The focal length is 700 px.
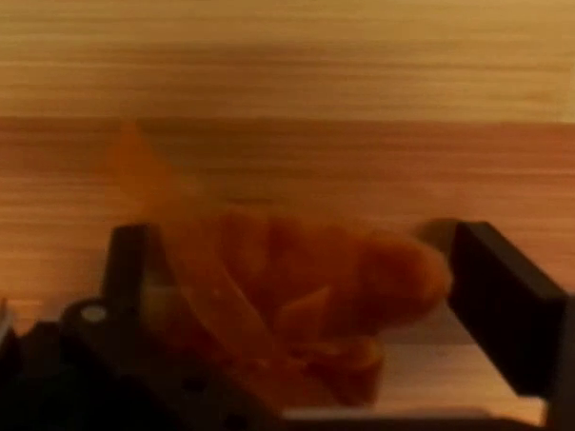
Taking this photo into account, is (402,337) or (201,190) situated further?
(402,337)

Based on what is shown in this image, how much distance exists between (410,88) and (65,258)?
9.4 cm

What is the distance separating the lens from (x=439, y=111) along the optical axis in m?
0.171

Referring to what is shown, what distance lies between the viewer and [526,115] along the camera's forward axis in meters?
0.176

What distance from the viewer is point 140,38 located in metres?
0.153

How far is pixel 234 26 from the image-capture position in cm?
15.5

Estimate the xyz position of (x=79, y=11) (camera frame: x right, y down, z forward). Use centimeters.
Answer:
(-4.6, -4.5, 14.8)

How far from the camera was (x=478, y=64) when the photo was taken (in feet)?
0.552

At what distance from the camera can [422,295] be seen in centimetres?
16.0

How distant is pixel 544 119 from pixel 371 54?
4.5 cm

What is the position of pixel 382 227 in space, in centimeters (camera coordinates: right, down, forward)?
(2.3, 0.3, 18.0)

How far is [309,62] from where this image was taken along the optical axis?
0.161 m

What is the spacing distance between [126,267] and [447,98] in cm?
8.5

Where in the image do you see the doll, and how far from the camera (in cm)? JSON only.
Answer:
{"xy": [333, 273], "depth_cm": 15.9}

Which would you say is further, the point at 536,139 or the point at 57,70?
the point at 536,139

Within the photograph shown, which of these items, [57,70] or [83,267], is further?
[83,267]

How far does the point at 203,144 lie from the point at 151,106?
15 millimetres

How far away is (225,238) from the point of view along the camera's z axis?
15.9cm
